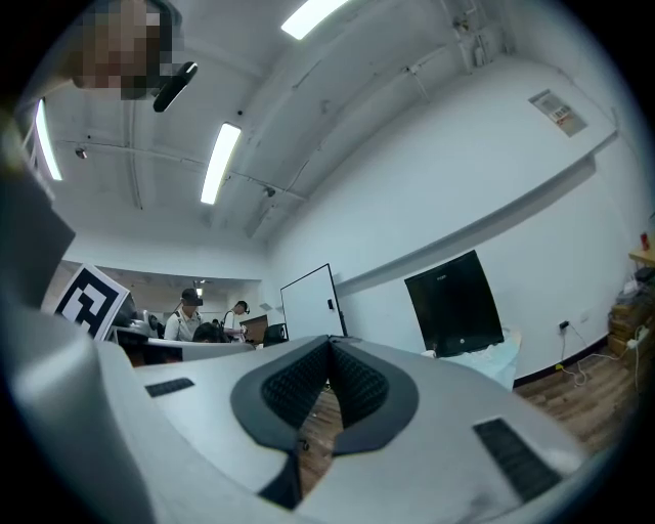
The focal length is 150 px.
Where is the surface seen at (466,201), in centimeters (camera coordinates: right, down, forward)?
(109.6, -47.9, 94.3)

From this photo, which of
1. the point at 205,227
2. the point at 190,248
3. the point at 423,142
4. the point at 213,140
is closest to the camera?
the point at 423,142

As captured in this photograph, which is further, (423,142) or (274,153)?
(274,153)

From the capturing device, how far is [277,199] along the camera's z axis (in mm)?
2356

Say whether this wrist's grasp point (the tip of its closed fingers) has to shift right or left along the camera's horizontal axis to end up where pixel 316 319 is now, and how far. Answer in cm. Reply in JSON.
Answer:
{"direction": "left", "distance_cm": 13.9}

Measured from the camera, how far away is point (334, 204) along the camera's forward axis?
6.657 ft

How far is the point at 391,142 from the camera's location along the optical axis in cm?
144.0

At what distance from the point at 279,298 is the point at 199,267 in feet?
5.599

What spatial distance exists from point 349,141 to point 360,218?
42.14 inches

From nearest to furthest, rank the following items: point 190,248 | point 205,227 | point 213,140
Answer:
point 213,140, point 190,248, point 205,227

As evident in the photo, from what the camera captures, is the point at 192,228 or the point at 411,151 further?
the point at 192,228

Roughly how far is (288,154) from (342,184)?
0.913 meters

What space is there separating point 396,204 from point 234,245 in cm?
320.7

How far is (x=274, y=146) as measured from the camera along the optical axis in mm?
1765

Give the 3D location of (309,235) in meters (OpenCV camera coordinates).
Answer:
(-0.291, -0.392, 2.364)

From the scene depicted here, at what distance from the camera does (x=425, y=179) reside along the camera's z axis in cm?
119.2

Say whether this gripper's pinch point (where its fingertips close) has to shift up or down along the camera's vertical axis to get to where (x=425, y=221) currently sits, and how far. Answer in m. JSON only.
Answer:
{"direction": "up", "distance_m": 0.397}

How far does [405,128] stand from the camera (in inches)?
51.47

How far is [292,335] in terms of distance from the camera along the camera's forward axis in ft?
7.358

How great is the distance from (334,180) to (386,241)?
124.1 cm

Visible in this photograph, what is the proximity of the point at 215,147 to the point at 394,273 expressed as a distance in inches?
89.72

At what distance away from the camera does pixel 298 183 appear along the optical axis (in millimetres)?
2239

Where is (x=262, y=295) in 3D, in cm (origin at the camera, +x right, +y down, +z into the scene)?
(-143.0, 74.2, 316.8)

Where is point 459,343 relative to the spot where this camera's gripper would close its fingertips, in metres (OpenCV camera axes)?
(0.653, 0.355, 0.469)

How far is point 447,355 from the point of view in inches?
23.82

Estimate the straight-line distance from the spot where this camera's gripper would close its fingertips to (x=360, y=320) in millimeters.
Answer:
1820

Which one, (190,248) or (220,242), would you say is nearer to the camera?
(190,248)
